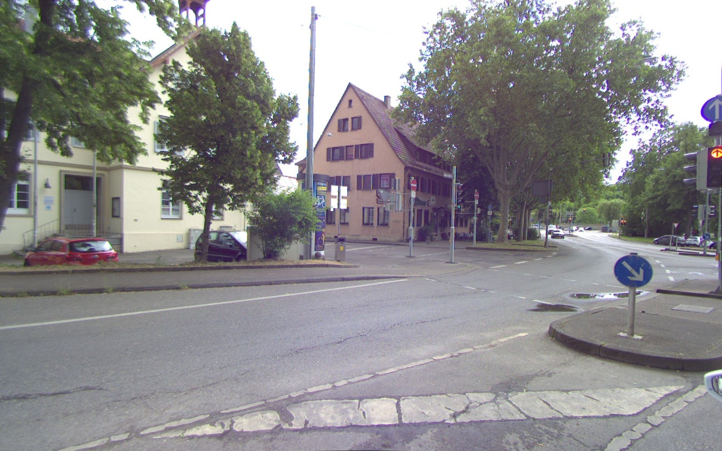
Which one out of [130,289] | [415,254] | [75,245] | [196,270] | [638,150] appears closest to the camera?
[130,289]

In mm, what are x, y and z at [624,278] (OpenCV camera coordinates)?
(3450, 640, 4912)

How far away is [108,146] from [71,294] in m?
8.85

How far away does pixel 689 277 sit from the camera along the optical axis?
11.1m

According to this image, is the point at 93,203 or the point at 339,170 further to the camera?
the point at 339,170

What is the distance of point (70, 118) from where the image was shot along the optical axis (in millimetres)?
12991

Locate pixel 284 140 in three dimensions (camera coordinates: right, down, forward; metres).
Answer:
(-2.55, -2.73, 11.97)

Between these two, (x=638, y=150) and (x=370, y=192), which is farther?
(x=638, y=150)

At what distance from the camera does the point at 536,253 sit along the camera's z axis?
21893 mm

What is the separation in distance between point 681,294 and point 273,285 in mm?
9607

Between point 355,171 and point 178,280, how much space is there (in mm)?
27694

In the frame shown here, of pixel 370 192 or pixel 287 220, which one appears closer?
pixel 287 220

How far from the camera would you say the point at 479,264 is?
595 inches

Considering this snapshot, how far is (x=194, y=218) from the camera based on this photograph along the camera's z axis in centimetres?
2335

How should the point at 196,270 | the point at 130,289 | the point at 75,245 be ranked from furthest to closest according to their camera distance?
the point at 75,245 → the point at 196,270 → the point at 130,289

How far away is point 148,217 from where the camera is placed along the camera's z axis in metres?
21.3

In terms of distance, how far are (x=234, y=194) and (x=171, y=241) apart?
13212 millimetres

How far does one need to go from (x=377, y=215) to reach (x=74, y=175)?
22288mm

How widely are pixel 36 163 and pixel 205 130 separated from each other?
52.5 ft

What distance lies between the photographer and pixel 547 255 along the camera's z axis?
2059 cm

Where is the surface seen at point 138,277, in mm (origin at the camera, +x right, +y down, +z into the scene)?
(-5052, 1058, 8297)

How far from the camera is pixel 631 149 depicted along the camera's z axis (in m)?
76.2

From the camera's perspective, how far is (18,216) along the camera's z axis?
18977mm
